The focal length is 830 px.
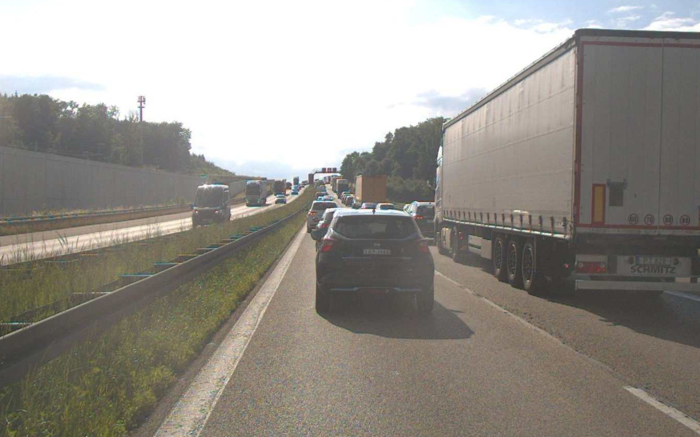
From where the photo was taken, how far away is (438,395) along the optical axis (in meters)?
6.93

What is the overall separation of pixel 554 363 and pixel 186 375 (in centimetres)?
360

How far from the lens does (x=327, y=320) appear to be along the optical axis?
445 inches

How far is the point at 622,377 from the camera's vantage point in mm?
7646

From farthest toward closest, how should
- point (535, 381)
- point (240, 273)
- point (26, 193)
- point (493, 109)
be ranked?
1. point (26, 193)
2. point (493, 109)
3. point (240, 273)
4. point (535, 381)

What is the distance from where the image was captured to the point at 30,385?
526 cm

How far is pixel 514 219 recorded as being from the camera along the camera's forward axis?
16077mm

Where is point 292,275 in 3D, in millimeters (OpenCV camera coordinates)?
(-1282, 1212, 18758)

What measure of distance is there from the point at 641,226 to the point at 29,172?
6625 cm

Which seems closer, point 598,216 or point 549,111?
point 598,216

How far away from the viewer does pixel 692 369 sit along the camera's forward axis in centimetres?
807

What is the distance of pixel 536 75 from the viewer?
48.4 ft

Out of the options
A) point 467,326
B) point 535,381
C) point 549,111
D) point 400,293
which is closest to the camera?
point 535,381

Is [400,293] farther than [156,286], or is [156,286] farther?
[400,293]

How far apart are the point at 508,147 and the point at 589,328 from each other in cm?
663

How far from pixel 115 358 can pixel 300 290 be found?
855cm

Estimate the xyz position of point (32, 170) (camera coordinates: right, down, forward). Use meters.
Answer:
(-27.15, -3.92, 71.33)

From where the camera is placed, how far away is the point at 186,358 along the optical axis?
8.02m

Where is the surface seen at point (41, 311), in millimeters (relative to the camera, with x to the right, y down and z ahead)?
(-2240, 647, 6080)

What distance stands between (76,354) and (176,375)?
1.36 m

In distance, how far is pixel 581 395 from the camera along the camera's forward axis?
6.84 meters

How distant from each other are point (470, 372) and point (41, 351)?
389 cm

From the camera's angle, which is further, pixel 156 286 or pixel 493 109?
pixel 493 109
